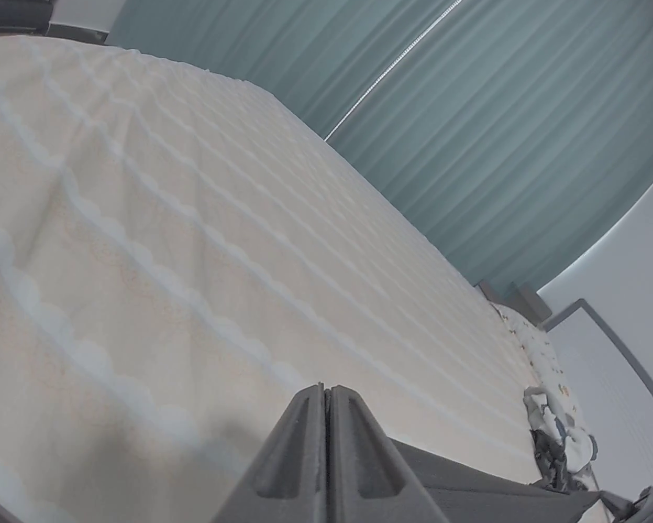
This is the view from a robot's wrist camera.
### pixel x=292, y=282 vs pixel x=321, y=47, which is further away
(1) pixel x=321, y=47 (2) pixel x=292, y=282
(1) pixel x=321, y=47

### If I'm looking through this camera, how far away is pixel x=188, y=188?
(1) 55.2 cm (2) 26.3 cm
(2) 26.3 cm

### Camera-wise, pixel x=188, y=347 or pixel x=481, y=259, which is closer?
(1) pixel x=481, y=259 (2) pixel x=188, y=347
(2) pixel x=188, y=347

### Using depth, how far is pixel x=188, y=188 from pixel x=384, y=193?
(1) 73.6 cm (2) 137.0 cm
(2) 137.0 cm

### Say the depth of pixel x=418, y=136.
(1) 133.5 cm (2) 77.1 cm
(1) 133.5 cm

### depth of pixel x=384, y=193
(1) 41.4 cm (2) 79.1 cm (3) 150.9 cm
(3) 150.9 cm

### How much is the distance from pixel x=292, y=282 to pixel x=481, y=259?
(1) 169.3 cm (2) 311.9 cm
(1) 169.3 cm

